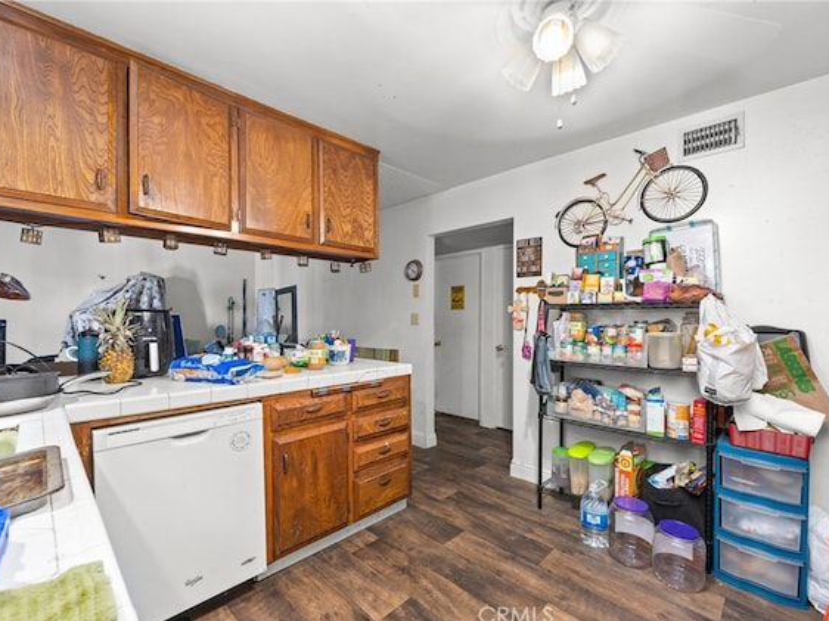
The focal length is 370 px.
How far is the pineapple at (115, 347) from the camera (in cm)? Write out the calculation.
Edges: (117, 302), (117, 384)
True span ≈ 35.3 cm
Apparent span = 384 - 302 = 82 px
Distance = focal length × true span / apparent span = 370 × 35.3 / 82 = 159.3 cm
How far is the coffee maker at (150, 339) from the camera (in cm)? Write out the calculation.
Edges: (149, 309), (155, 376)
True span ≈ 31.9 cm
Apparent span = √((155 - 149)² + (376 - 309)²) = 67 px
Distance = focal length × true span / apparent span = 370 × 31.9 / 67 = 176.2 cm
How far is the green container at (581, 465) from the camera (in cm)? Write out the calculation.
Edges: (583, 441), (574, 495)
True span ≈ 34.2 cm
Apparent span = √((583 - 574)² + (495 - 441)²) = 55 px
Distance = focal length × true span / apparent span = 370 × 34.2 / 55 = 230.1 cm
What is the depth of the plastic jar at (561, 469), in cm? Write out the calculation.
Edges: (560, 445), (560, 491)
True span ≈ 29.4 cm
Apparent span = 491 - 445 = 46 px
Distance = focal length × true span / apparent span = 370 × 29.4 / 46 = 236.5 cm
